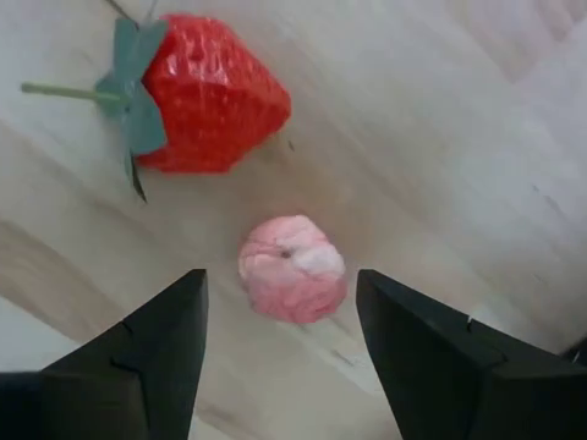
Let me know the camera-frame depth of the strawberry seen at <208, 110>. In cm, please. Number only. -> 7.0
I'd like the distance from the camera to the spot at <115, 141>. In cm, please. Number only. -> 9.5
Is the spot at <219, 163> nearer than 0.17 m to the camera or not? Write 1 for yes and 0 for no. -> 1
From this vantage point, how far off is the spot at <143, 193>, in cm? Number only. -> 10.0
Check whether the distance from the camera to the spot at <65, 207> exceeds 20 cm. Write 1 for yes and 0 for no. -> 0
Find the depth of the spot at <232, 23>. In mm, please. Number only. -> 89
